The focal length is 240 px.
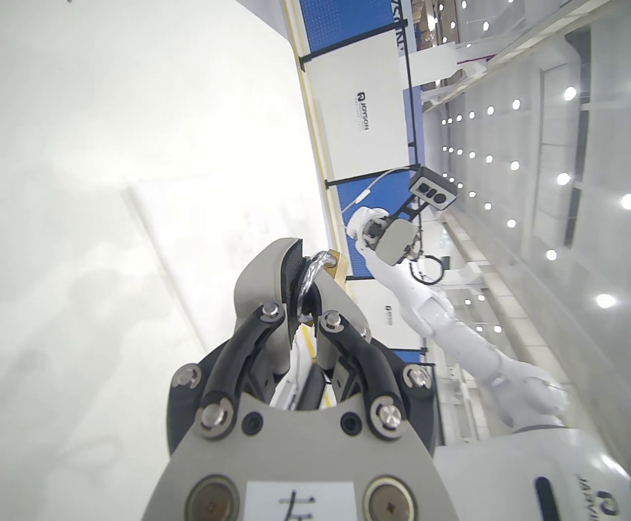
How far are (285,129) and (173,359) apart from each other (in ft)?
1.661

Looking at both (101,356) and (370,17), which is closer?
(101,356)

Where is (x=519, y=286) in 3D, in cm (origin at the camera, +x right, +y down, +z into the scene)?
(554.0, 65.4, 586.2)

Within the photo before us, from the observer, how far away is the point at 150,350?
0.701 feet

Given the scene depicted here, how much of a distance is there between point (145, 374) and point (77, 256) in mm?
118

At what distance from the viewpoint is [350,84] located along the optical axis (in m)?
2.631

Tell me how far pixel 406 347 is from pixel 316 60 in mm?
4701

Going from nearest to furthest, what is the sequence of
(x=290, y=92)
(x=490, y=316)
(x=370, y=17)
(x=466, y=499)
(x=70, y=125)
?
(x=70, y=125) → (x=466, y=499) → (x=290, y=92) → (x=370, y=17) → (x=490, y=316)

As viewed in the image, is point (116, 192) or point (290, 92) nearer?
point (116, 192)

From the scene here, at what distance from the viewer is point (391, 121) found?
2680 millimetres

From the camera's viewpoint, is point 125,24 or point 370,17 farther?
point 370,17

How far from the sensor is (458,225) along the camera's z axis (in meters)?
7.353

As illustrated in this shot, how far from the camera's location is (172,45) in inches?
9.57

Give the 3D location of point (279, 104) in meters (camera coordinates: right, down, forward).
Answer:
(-0.059, -0.340, 0.503)

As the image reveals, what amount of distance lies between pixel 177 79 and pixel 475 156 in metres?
9.310

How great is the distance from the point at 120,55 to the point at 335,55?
3189mm

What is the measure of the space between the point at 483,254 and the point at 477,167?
2770 mm

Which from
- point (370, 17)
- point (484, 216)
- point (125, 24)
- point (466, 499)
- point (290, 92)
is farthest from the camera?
point (484, 216)

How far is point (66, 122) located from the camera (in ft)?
0.511

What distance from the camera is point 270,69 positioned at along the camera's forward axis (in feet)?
1.535

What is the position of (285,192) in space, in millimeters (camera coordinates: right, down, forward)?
(-46, -148, 508)

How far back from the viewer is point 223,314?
1.015 ft

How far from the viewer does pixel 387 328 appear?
4391 mm
